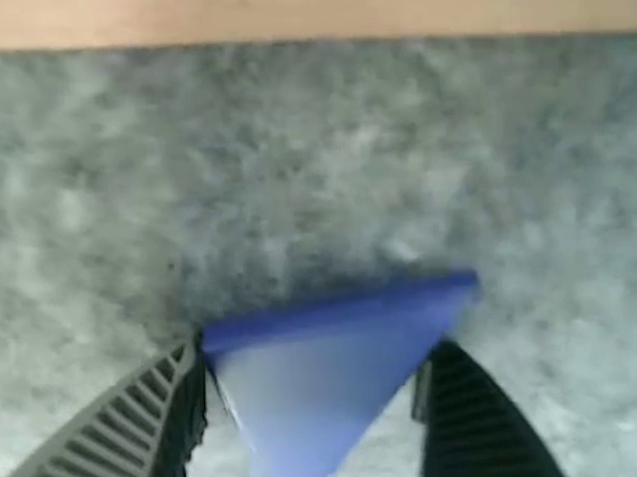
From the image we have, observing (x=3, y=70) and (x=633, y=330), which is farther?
(x=633, y=330)

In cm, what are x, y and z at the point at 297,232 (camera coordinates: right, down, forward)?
(-0.4, -0.1, 11.3)

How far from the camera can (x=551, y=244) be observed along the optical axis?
12.0 centimetres

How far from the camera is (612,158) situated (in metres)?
0.12

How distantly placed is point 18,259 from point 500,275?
0.09 m

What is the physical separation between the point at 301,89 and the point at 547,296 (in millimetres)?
61

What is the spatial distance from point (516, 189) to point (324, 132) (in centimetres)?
3.6

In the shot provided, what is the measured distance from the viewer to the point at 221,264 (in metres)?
0.11

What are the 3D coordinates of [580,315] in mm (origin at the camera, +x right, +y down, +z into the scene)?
(50, 15, 127)

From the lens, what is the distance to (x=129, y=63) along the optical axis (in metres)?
0.10

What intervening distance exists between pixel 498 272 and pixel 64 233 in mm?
79

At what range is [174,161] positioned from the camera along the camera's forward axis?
105 mm

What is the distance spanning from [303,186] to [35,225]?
47 millimetres

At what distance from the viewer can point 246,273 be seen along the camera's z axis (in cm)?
11.5

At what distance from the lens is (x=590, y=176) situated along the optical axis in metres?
0.12

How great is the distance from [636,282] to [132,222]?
9.5 centimetres

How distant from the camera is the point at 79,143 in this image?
101 mm

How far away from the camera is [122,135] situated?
102mm

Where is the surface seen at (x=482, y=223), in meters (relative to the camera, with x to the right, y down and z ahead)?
(0.029, -0.003, 0.117)
